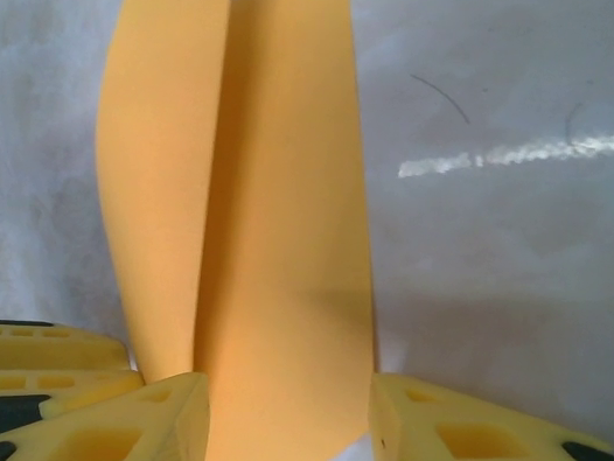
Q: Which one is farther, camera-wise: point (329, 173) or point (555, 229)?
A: point (329, 173)
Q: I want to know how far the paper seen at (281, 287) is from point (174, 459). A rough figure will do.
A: Somewhere around 5 centimetres.
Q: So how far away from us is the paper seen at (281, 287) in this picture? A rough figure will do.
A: Roughly 11 centimetres.
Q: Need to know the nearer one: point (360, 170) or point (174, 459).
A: That would be point (174, 459).
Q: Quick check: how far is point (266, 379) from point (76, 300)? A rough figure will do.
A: Around 12 centimetres.
